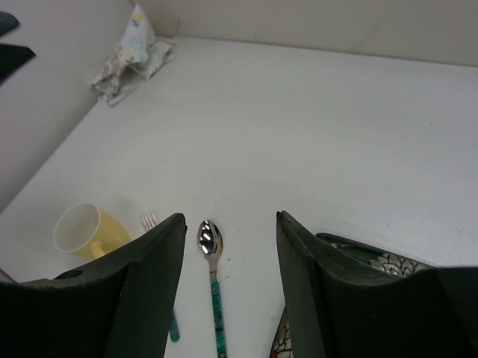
What's the distance between the gripper's fingertips and the fork, in metres? 0.415
Which way is the spoon from the gripper, left or right? left
Tell me the distance from the viewpoint to the spoon. Report lengths in metres. 0.457
